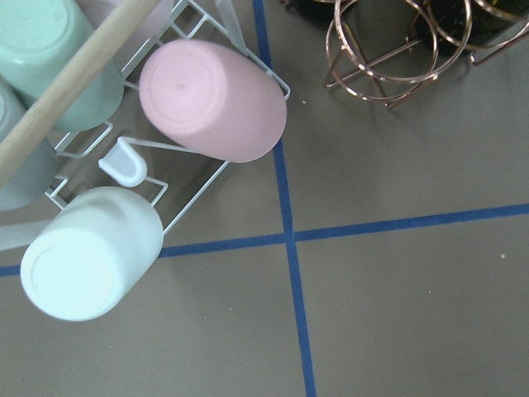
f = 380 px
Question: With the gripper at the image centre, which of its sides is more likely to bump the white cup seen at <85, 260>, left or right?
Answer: Left.

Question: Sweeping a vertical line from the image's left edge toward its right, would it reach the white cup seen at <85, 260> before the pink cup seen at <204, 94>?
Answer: Yes.

